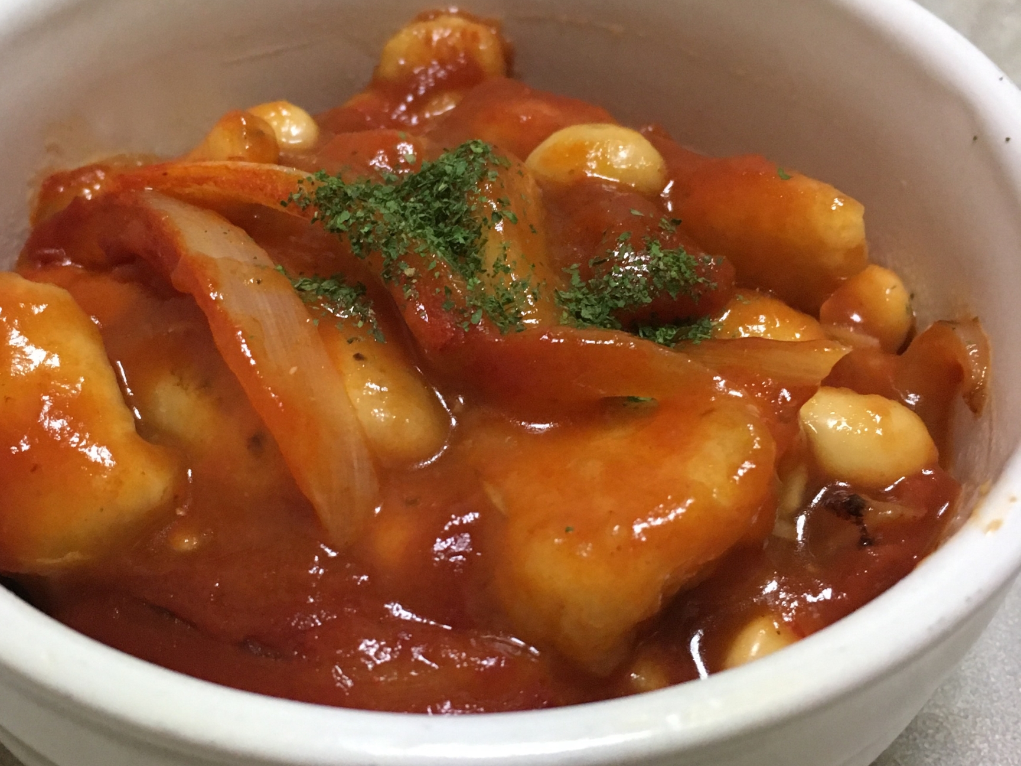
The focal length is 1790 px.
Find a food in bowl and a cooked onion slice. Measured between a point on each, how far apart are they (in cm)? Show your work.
Food in bowl: at (448, 398), depth ≈ 15.2 cm
Cooked onion slice: at (248, 339), depth ≈ 14.6 cm
Gap across the image ≈ 1.7 cm
Depth gap = 15.2 - 14.6 = 0.6 cm
Distance = sqrt(gap across the image^2 + depth gap^2) = sqrt(1.7^2 + 0.6^2) = 1.8 cm
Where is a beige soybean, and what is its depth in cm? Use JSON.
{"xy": [865, 437], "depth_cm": 15.4}
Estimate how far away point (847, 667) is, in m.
0.12
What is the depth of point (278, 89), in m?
0.20
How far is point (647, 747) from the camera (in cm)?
11.9
